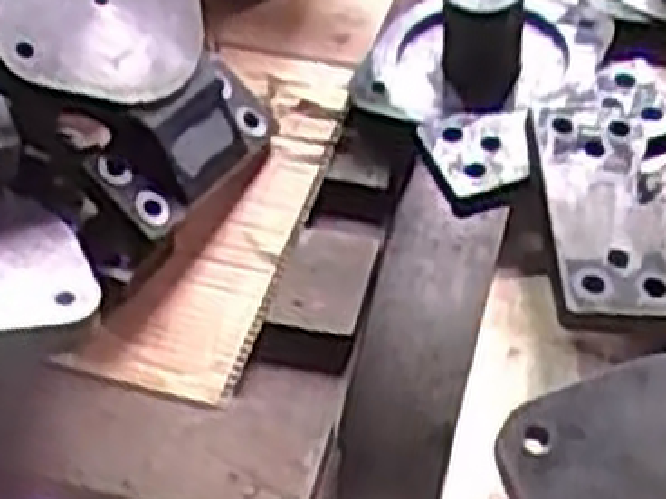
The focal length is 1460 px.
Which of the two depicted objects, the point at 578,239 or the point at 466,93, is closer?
the point at 578,239

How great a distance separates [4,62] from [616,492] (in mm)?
374

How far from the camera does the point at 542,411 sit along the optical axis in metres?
0.62

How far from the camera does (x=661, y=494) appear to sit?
0.62 m

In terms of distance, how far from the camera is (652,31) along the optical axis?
2.549 feet

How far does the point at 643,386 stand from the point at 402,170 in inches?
9.33

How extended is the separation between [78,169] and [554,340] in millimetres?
266

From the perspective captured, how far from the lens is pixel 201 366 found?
30.41 inches

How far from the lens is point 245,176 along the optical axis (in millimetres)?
822

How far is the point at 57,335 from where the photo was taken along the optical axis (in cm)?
71.2

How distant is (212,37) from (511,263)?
10.03 inches

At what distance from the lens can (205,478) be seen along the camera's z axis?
2.415 ft

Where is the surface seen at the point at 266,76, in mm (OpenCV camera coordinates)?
(-39, -103, 868)

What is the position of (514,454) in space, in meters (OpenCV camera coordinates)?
(0.076, 0.087, 0.630)

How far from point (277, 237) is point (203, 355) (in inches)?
3.24

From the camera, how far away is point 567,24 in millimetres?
812

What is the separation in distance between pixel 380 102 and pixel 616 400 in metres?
0.27

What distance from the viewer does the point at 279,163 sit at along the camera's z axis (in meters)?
0.84

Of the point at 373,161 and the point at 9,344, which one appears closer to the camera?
the point at 9,344

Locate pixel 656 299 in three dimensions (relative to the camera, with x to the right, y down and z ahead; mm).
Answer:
(150, 23, 700)
